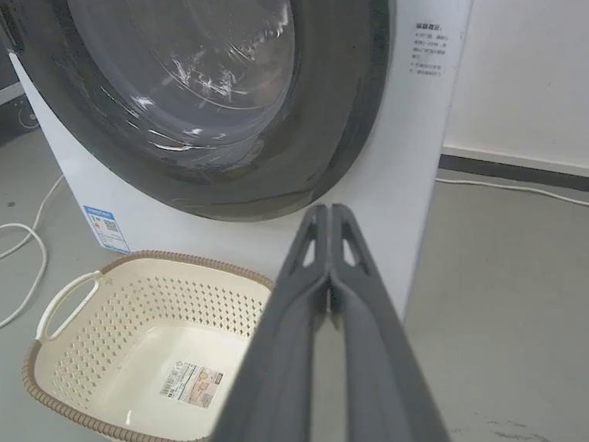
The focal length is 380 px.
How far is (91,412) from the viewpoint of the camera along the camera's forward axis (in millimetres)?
562

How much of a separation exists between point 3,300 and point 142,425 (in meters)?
0.41

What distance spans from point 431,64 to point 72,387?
60.7 cm

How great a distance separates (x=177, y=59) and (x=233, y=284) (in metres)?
0.33

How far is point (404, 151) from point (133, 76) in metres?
0.38

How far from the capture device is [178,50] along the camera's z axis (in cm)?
48.3

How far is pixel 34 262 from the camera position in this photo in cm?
82.6

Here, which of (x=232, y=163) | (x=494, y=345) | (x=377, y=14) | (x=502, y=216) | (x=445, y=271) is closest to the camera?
(x=377, y=14)

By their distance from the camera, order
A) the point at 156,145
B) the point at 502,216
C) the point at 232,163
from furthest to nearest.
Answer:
1. the point at 502,216
2. the point at 156,145
3. the point at 232,163

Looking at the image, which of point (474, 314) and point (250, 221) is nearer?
point (250, 221)

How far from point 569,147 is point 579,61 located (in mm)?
204

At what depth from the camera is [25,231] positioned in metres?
0.90

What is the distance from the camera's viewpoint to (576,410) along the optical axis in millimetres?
533

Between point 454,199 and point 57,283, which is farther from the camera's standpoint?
point 454,199

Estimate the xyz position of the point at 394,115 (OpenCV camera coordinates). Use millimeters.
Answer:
(103, -109, 381)

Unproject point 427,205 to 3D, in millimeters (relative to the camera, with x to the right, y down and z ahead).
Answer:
(156, -18, 440)

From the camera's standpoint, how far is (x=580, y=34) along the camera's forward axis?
2.254 ft

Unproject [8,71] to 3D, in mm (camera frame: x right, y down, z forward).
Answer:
(-848, -441, 1120)

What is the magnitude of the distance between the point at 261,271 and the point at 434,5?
463mm

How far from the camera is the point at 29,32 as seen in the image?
464mm

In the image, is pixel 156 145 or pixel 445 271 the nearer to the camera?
pixel 156 145

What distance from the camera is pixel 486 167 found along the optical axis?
93.6 cm

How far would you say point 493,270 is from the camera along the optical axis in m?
0.73
